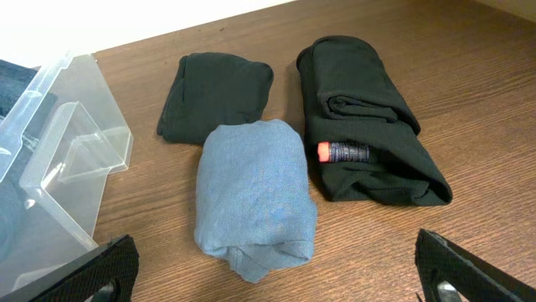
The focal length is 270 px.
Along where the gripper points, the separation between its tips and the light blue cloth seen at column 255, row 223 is 7.3 centimeters.
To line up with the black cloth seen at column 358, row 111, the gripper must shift right.
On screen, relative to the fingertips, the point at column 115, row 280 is lower.
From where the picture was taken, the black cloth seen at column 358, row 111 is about 25.7 centimeters away.
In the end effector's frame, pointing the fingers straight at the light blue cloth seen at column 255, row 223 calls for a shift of 0.7 centimeters left and 4.9 centimeters down.
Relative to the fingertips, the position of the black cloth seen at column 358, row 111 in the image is higher.
